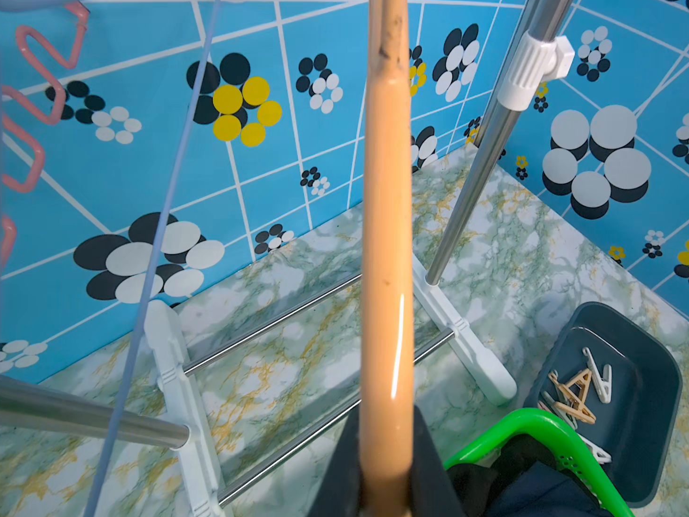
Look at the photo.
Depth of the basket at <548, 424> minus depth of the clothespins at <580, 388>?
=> Around -10.1 centimeters
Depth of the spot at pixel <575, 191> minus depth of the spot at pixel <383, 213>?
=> Around 58.3 centimeters
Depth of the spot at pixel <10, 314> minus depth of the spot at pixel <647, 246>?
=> Around -16.2 centimeters
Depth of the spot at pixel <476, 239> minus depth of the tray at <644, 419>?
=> Around 19.1 centimeters
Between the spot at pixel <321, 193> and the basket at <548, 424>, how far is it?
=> Around 46.9 centimeters
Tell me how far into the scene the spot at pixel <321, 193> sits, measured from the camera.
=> Around 58.2 centimeters
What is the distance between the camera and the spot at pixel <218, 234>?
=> Around 51.1 centimeters
